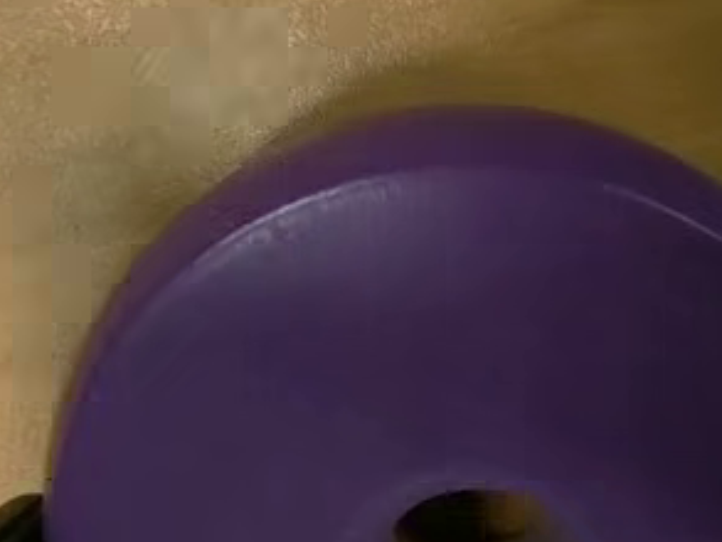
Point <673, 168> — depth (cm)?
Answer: 7.6 cm.
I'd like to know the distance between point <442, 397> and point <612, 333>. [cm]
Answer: 1.4 cm.
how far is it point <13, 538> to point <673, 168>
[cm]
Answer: 6.0 cm.
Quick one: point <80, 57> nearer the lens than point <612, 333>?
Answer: No.
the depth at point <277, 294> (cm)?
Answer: 7.6 cm.
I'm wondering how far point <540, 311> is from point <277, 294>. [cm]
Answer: 2.0 cm.
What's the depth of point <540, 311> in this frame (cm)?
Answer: 7.4 cm.
